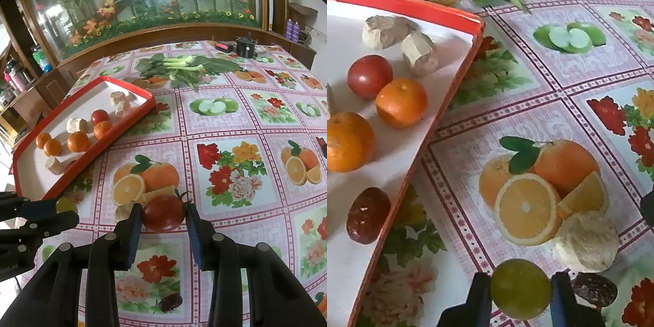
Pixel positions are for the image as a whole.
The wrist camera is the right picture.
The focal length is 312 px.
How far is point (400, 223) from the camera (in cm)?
17.4
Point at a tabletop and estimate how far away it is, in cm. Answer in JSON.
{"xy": [625, 69], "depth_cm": 27.8}
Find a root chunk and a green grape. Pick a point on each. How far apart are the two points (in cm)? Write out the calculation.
Root chunk: pixel (585, 241), depth ≈ 16.7 cm
Green grape: pixel (521, 289), depth ≈ 10.9 cm
Gap in the image plane ≈ 3.7 cm
Depth gap = 16.7 - 10.9 = 5.8 cm
Straight-line distance = sqrt(gap in the image plane^2 + depth gap^2) = sqrt(3.7^2 + 5.8^2) = 6.9 cm
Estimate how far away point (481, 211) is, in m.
0.189
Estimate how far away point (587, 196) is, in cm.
21.1
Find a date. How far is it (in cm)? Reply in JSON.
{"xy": [594, 289], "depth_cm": 16.9}
